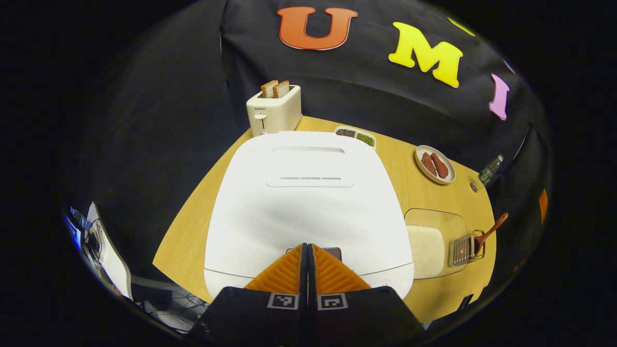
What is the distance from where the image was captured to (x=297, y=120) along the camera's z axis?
52.4 centimetres

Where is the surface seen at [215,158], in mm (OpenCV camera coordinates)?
(-465, -89, 725)

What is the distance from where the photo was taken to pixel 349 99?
57.1 cm

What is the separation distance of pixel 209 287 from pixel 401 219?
218mm

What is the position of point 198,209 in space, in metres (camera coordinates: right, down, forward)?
(-0.252, 0.088, 0.307)

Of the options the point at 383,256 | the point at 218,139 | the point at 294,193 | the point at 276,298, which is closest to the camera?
the point at 276,298

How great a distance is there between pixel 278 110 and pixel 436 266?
568 mm

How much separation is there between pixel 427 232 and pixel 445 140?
1.799 feet

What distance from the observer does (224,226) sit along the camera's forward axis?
0.148 m

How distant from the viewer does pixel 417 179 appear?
1.380ft

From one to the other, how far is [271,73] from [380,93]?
433 millimetres

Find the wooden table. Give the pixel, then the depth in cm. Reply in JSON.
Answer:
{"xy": [396, 178], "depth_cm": 41.9}

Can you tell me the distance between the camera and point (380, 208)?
17.5cm

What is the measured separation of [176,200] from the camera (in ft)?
1.968

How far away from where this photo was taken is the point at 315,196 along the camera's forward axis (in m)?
0.187

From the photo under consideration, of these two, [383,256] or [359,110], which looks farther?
[359,110]

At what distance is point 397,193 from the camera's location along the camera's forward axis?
382 mm

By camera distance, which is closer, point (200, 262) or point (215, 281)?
point (215, 281)
